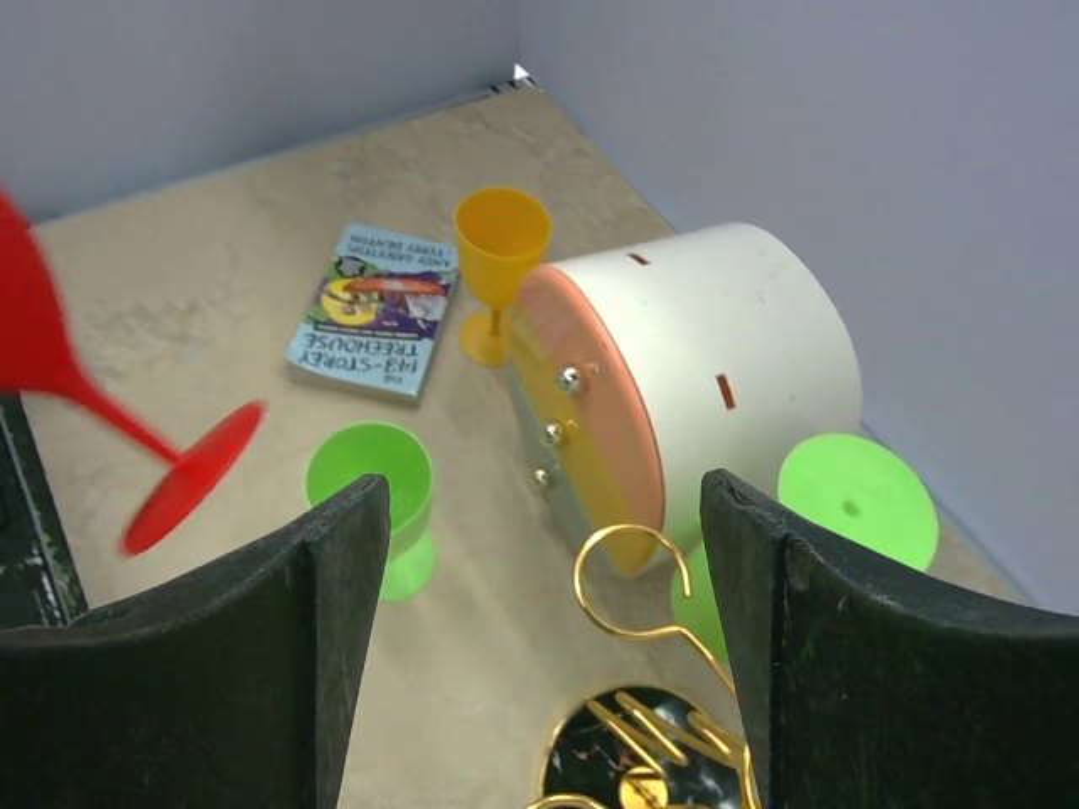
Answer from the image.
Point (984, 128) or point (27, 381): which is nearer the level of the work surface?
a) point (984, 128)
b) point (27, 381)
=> a
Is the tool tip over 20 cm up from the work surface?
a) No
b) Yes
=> b
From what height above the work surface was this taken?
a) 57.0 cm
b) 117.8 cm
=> a
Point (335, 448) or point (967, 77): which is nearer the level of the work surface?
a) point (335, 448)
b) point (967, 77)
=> a
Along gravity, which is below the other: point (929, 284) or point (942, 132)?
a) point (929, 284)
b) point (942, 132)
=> a
